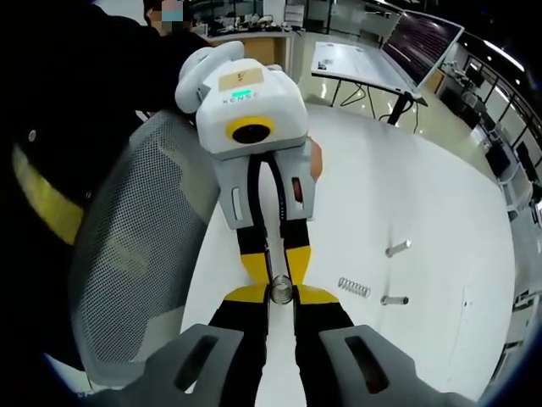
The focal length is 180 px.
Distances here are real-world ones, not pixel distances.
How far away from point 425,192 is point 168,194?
51.1 centimetres

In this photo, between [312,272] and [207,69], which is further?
[312,272]

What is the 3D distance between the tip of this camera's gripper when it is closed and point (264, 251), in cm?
3.5

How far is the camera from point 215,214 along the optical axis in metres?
0.290

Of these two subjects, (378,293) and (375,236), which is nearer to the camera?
(378,293)

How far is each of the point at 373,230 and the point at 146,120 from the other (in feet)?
1.285

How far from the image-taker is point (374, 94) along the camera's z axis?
1935mm

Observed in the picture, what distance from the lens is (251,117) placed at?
83mm

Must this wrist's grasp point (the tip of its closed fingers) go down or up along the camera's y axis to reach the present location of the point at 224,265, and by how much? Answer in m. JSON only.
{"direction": "down", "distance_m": 0.026}

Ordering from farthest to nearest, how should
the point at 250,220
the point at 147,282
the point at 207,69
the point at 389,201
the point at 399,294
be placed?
the point at 389,201 → the point at 399,294 → the point at 147,282 → the point at 250,220 → the point at 207,69

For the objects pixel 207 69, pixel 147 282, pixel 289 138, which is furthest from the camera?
pixel 147 282

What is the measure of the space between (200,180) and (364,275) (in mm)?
311

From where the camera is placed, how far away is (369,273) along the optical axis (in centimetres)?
24.5

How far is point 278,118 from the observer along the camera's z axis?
88 mm

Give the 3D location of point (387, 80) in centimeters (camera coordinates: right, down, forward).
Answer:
(24.5, -28.4, 27.2)

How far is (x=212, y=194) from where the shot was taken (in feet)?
1.039

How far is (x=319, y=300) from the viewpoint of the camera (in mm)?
84

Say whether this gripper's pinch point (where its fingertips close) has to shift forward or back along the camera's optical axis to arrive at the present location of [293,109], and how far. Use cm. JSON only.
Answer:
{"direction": "back", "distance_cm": 3.9}

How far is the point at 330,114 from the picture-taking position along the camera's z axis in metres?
0.412

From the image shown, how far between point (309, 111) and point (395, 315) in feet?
1.602

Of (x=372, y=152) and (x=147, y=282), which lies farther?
(x=372, y=152)

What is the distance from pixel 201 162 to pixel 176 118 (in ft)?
0.292

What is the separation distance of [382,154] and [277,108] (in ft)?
1.216

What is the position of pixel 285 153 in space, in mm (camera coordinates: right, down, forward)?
(6, -43, 139)

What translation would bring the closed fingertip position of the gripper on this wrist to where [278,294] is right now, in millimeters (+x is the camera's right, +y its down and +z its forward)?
(-4, 2, -5)

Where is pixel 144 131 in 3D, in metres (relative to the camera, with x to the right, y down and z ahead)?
(-0.181, -0.103, 0.177)

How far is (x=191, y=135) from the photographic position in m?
0.249
